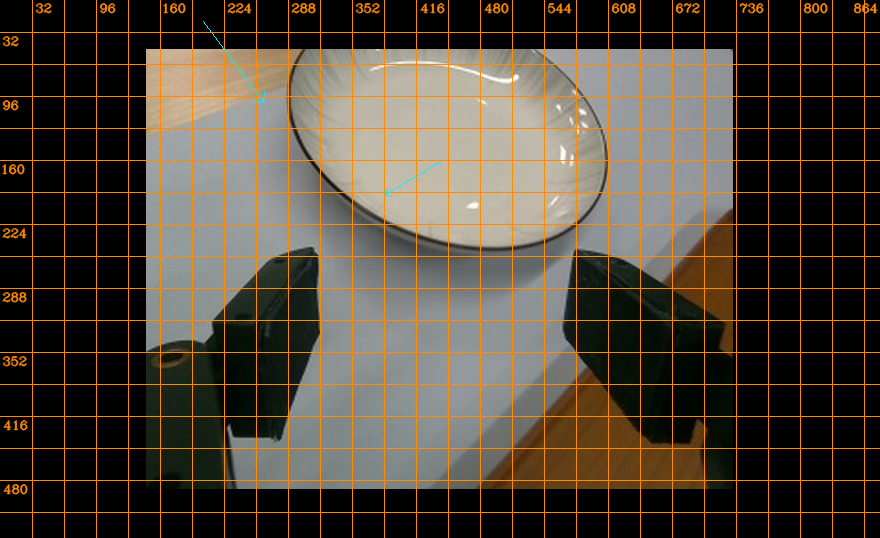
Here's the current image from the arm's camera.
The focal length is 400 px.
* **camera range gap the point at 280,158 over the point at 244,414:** 14.1 centimeters
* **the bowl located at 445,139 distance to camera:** 24.8 centimeters
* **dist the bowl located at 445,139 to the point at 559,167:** 7.1 centimeters
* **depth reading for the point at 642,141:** 30.9 centimeters
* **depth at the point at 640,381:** 8.2 centimeters
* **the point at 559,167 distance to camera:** 24.8 centimeters
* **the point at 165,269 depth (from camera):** 16.7 centimeters
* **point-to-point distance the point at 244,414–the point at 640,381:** 7.7 centimeters
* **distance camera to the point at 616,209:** 26.5 centimeters
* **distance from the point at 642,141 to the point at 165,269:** 32.2 centimeters
